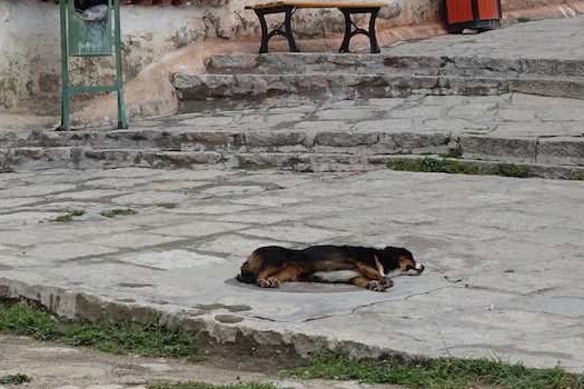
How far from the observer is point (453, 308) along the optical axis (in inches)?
257

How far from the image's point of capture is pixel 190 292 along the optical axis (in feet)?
22.5

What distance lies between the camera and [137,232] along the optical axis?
28.4 feet

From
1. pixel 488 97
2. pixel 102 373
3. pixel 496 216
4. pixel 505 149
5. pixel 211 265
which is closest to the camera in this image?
pixel 102 373

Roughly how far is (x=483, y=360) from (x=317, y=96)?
28.5 ft

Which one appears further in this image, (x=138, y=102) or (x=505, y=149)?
(x=138, y=102)

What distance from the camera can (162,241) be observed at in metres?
8.29

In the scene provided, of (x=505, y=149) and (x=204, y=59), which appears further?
(x=204, y=59)

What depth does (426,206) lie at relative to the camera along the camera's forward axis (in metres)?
9.59

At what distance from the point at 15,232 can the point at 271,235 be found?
5.53 ft

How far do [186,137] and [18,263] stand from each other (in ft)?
16.5

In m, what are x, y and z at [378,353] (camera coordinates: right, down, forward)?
(0.37, 0.68, 5.70)

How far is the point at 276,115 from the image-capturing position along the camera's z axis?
13.3 meters

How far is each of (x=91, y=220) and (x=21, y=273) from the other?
1.98 metres

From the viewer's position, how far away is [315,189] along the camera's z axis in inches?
416

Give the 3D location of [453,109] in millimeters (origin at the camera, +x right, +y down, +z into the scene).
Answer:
(1553, -819, 12907)

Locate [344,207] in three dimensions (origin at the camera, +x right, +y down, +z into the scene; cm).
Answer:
(38, 9, 962)

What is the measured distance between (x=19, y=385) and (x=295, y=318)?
140 cm

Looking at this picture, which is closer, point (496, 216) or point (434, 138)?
point (496, 216)

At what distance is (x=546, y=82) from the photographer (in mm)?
13453

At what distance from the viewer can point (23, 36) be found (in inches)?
520

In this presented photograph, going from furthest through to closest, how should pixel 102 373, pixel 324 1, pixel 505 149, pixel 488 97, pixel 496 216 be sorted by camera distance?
pixel 324 1 > pixel 488 97 > pixel 505 149 > pixel 496 216 > pixel 102 373

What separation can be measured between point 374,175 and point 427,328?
511 centimetres
